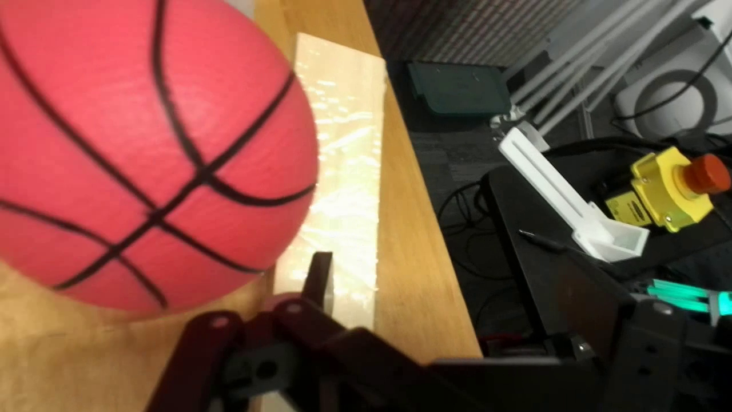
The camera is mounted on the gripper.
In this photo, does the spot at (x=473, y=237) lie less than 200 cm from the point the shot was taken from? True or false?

True

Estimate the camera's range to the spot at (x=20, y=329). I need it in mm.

173 mm

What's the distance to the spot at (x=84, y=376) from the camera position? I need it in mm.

177 mm

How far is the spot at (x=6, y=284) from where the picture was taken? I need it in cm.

17.6 cm

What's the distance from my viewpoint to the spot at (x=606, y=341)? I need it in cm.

13.0 cm

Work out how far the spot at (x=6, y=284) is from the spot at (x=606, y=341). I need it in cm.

23.1 cm

